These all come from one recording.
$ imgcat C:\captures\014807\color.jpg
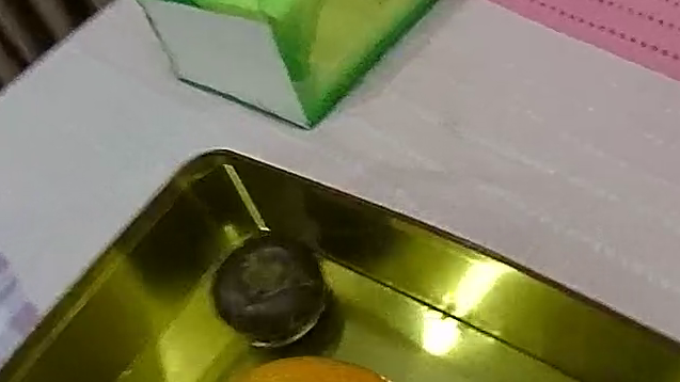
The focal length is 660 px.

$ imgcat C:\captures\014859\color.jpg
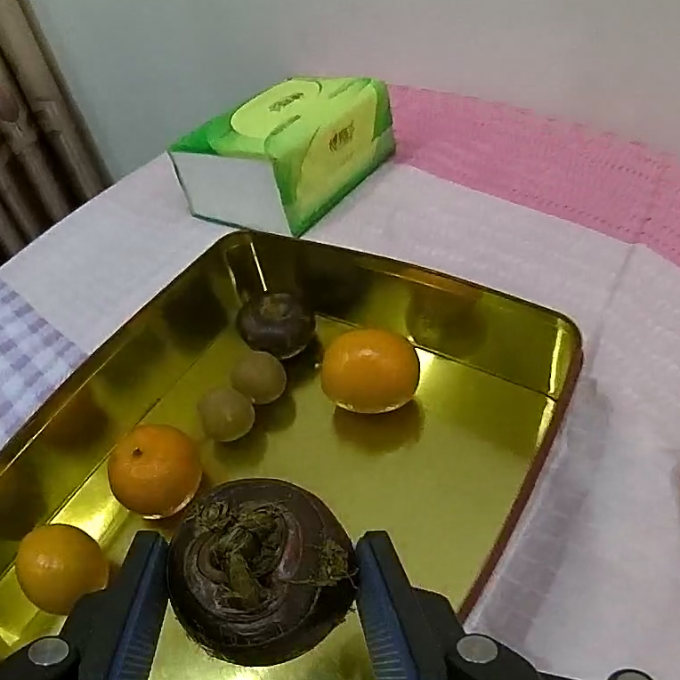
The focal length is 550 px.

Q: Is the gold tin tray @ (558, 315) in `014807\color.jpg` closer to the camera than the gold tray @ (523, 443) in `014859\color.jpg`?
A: yes
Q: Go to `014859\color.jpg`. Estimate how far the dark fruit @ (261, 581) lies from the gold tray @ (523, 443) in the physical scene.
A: 143 millimeters
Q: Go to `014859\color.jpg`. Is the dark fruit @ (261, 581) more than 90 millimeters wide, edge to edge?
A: no
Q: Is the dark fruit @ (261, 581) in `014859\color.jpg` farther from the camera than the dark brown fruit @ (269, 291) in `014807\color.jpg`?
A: no
